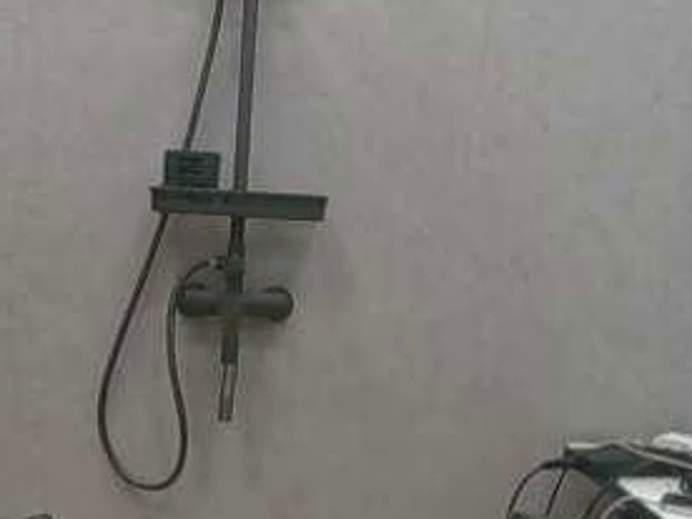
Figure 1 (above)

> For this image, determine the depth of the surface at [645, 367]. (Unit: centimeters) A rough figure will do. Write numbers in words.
one hundred seventy-one centimetres
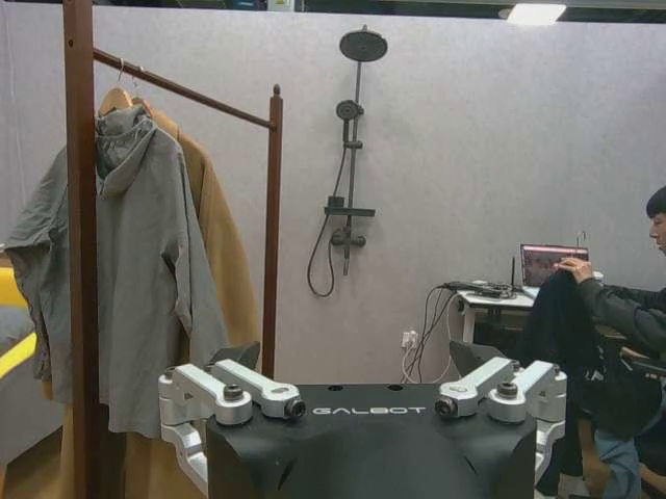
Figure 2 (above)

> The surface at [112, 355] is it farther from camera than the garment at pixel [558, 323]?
nope
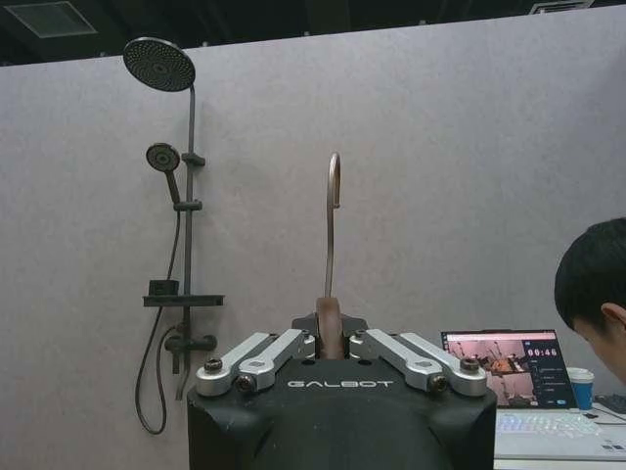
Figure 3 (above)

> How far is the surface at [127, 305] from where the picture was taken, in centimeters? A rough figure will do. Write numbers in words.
one hundred fifty centimetres
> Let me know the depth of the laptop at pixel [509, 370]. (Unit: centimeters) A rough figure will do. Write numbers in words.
one hundred twelve centimetres
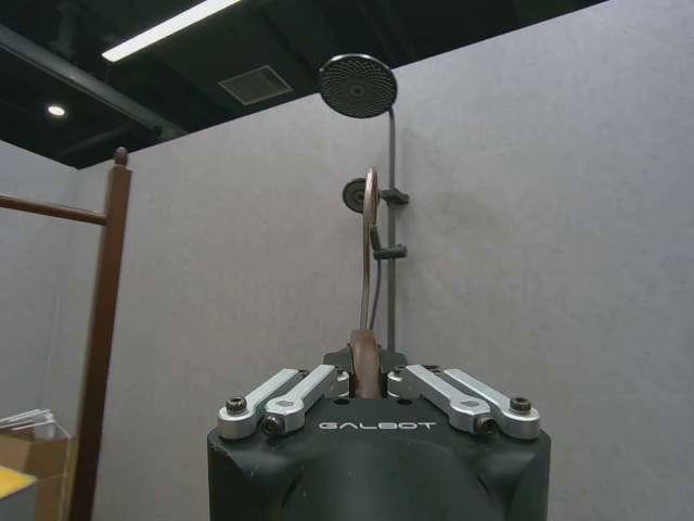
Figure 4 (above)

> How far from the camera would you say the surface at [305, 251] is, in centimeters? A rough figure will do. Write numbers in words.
one hundred fifty-seven centimetres
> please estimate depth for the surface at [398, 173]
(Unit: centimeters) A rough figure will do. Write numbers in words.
one hundred forty-five centimetres
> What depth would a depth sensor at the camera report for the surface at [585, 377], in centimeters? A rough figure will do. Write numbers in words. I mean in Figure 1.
one hundred seventy centimetres
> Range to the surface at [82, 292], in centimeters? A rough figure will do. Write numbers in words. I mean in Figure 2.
eighty centimetres
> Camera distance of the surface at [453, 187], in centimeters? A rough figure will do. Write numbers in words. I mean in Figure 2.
two hundred twenty-four centimetres
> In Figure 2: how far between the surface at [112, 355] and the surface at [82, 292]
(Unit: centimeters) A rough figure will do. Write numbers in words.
fifteen centimetres
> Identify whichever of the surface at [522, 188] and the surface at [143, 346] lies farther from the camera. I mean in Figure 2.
the surface at [522, 188]
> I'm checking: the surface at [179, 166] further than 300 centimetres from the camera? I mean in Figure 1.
nope
